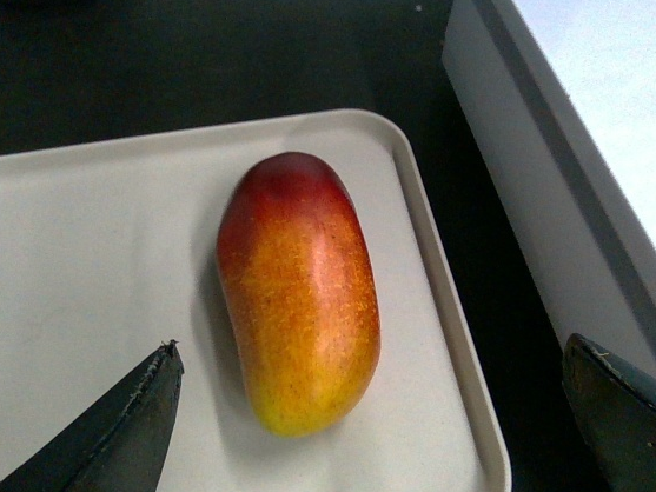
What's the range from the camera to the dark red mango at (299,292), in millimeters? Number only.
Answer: 165
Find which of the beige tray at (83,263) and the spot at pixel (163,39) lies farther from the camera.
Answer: spot at pixel (163,39)
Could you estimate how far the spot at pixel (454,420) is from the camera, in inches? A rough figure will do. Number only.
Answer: 8
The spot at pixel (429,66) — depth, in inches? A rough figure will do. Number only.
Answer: 12
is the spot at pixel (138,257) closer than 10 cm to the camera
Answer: no
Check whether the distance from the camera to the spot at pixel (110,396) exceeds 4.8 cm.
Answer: yes
